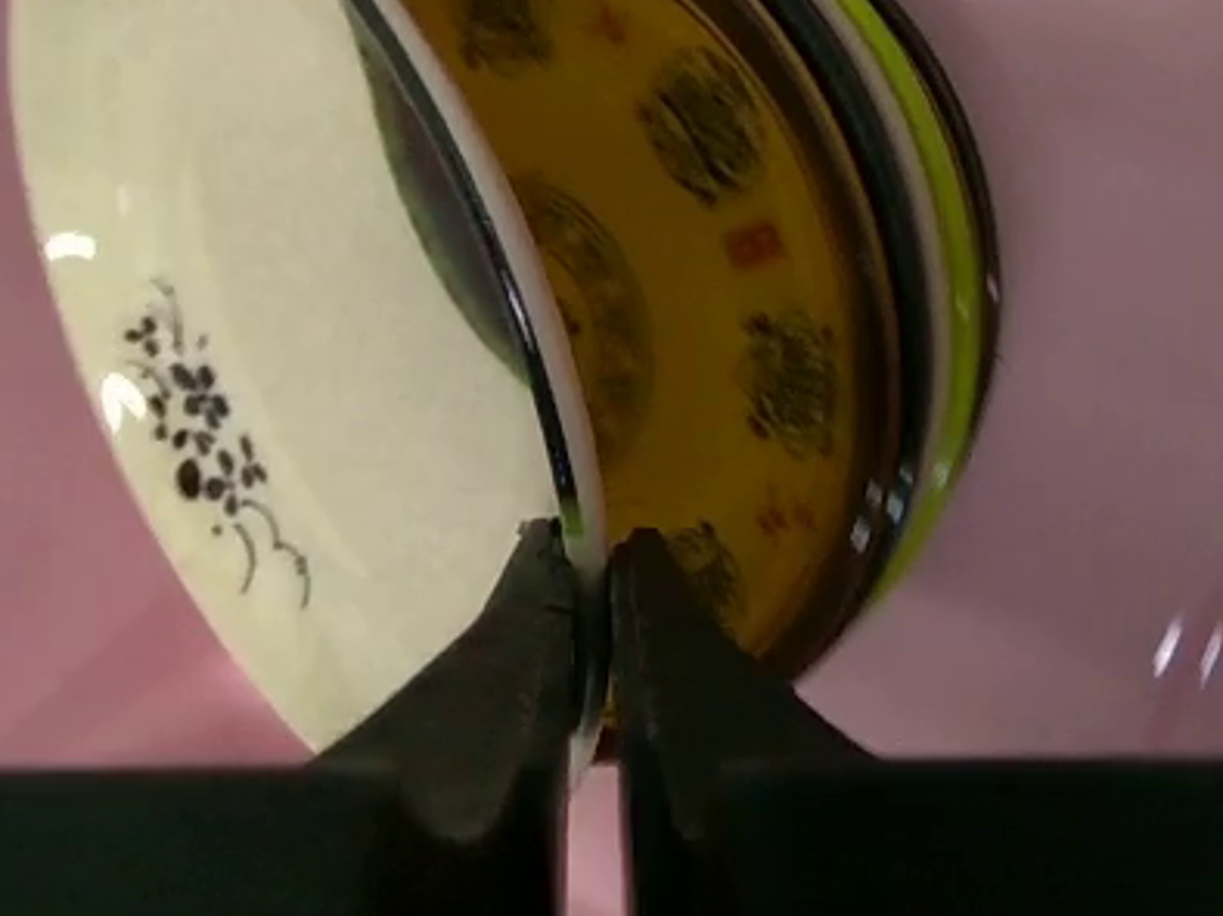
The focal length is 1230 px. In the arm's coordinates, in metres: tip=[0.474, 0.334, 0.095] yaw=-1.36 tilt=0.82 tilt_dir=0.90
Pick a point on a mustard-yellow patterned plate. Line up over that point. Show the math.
Mustard-yellow patterned plate: at (693, 296)
Where the gripper would land: (763, 448)
Error right in the image ≈ -0.013 m
Error up in the image ≈ 0.022 m
Image right, in the arm's axes = (cos(yaw), sin(yaw)) = (cos(-1.36), sin(-1.36)) = (0.209, -0.978)
Image up, in the arm's axes = (-sin(yaw), cos(yaw)) = (0.978, 0.209)
Move = error right × image right + error up × image up = -0.013 × (0.209, -0.978) + 0.022 × (0.978, 0.209) = (0.019, 0.017) m
Goal = tip + move = (0.474, 0.334) + (0.019, 0.017) = (0.493, 0.351) m
Distance to move = √(0.019² + 0.017²) = 0.025 m
Already lined up (within 0.02 m)? 0.025 ≥ 0.02, so no
